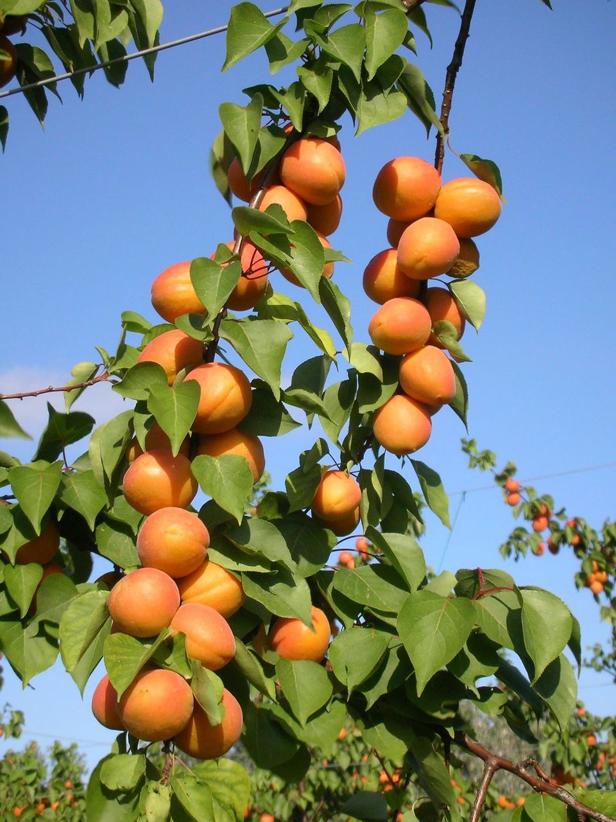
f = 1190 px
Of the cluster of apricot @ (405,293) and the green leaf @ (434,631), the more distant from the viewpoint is the cluster of apricot.
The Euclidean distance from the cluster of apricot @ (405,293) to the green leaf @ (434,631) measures 11.0 in.
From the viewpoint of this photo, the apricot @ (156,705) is 27.1 in away.
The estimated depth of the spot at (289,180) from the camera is 33.9 in.
